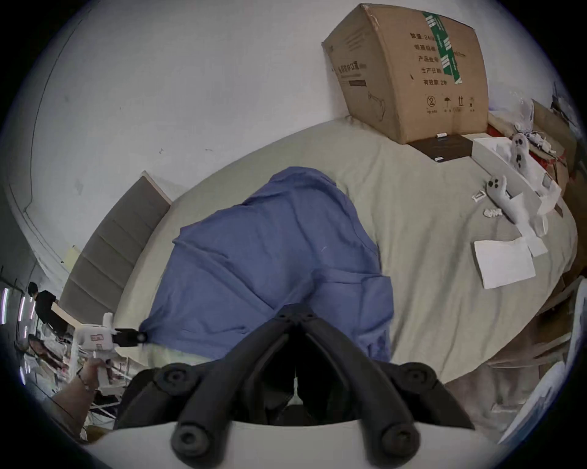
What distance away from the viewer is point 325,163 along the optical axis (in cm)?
52.9

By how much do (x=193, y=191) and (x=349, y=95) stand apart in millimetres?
1128

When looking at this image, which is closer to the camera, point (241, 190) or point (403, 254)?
point (403, 254)

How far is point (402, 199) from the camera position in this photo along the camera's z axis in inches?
12.46

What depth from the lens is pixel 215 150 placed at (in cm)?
100.1

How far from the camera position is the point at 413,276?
217mm

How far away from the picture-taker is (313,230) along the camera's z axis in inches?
13.20

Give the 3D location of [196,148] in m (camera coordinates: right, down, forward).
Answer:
(-0.655, -0.588, 0.966)

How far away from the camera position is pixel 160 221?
1030 millimetres

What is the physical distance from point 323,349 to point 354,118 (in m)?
1.05

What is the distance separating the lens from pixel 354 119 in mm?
772

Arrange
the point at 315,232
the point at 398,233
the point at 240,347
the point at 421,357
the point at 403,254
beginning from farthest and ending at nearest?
the point at 315,232 > the point at 398,233 > the point at 403,254 > the point at 421,357 > the point at 240,347

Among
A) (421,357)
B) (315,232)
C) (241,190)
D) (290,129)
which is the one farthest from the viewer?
(290,129)

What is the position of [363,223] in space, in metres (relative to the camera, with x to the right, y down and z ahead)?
(0.135, -0.023, 0.320)

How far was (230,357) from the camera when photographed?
0.06 meters

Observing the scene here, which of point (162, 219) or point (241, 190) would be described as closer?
point (241, 190)

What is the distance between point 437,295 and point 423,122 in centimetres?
55.9

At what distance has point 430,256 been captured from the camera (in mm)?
220

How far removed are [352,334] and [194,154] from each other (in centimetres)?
129.7

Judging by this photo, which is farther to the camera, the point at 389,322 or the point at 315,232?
the point at 315,232

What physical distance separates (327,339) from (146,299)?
0.72m

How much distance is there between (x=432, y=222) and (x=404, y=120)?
15.22 inches

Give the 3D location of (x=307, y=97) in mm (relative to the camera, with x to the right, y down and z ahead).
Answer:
(80, -801, 805)
